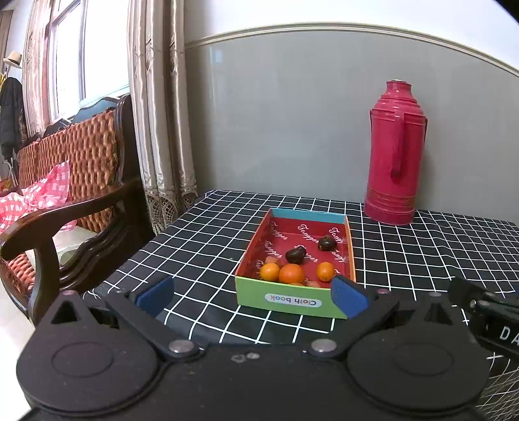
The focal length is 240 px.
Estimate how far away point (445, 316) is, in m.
0.065
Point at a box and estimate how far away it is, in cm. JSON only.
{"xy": [283, 230], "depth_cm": 52.1}
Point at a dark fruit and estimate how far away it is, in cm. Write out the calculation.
Position in the image: (296, 255)
Opposite edges: (287, 260), (306, 252)
Size in the image = √((306 − 287)² + (260 − 252)²) = 21 px
Actual size ≈ 3.6 cm
Distance = focal length × actual size ÷ size in the image = 240 × 3.6 ÷ 21 = 41.1 cm
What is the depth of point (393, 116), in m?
0.429
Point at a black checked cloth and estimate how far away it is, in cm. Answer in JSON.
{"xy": [415, 259], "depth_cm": 40.3}
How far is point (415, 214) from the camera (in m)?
0.581
